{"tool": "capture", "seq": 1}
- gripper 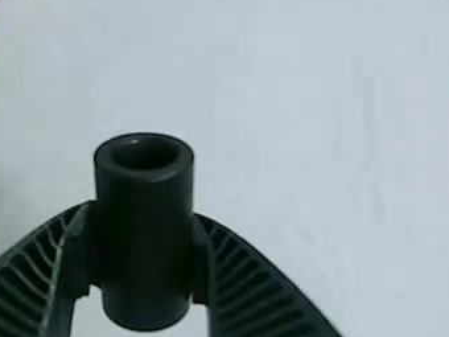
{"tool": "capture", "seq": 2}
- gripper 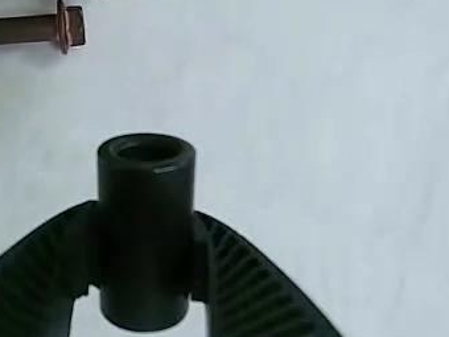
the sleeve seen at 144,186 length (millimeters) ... 44
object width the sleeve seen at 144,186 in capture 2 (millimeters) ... 23
